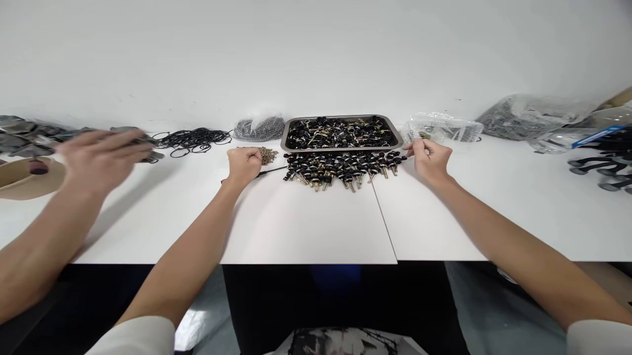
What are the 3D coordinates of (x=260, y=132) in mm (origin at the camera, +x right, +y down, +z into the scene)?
(-153, -162, 425)

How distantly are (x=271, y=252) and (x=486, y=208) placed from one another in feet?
1.237

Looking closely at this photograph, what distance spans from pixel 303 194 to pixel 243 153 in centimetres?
16.0

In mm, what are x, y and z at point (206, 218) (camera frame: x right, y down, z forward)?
(-179, 91, 254)

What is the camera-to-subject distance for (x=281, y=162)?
0.410 meters

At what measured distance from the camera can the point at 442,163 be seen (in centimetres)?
30.0

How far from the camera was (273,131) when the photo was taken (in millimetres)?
449

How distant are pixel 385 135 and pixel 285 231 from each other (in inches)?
15.76

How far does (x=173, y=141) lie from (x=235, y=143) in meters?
0.206

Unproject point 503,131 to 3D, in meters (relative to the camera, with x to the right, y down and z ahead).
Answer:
(0.527, -0.166, 0.429)

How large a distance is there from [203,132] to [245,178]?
36.9 cm

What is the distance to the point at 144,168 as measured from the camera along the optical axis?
41.3 centimetres

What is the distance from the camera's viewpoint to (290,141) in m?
0.438

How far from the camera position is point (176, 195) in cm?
39.5

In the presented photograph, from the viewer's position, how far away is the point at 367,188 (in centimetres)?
34.0

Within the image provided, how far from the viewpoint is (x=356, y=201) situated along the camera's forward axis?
31.7 centimetres

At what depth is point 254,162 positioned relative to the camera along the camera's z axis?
0.941 feet

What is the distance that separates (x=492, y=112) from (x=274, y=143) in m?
0.664
